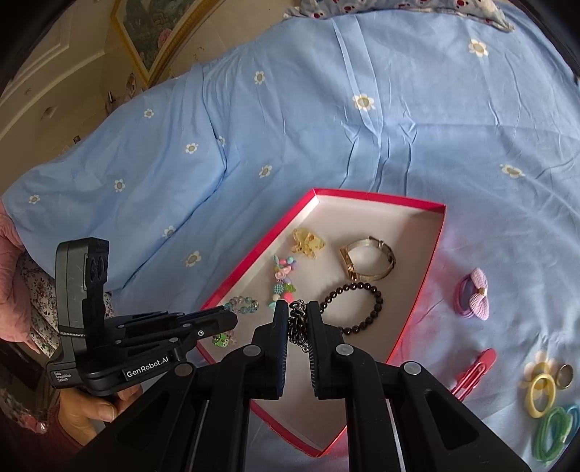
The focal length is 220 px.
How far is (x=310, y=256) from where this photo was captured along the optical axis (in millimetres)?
279

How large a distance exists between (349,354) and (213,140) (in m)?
0.85

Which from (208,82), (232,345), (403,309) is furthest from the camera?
(208,82)

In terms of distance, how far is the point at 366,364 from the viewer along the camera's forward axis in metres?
0.07

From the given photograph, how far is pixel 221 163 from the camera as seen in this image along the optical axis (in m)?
0.73

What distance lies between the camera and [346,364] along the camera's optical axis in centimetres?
6.8

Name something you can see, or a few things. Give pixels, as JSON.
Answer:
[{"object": "purple bow hair tie", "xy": [475, 294]}, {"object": "red-rimmed box", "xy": [434, 238]}, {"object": "pillow", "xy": [398, 5]}, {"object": "red hair clip", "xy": [475, 367]}, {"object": "small ring", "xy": [564, 372]}, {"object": "silver chain", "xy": [297, 325]}]

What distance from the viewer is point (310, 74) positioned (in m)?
0.42

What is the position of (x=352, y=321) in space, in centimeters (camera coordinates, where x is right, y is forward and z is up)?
(5.6, 20.3, -7.0)

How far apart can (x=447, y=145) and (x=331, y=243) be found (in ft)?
0.99

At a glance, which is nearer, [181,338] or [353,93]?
[181,338]

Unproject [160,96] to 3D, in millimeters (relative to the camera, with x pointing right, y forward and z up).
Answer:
(-574, 656, 652)

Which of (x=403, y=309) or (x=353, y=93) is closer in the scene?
(x=403, y=309)

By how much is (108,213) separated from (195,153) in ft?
1.24

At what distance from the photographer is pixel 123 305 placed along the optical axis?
0.47 m

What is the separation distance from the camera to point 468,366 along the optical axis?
11.8 centimetres

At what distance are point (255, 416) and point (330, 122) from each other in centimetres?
55.0

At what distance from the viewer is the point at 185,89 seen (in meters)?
0.67
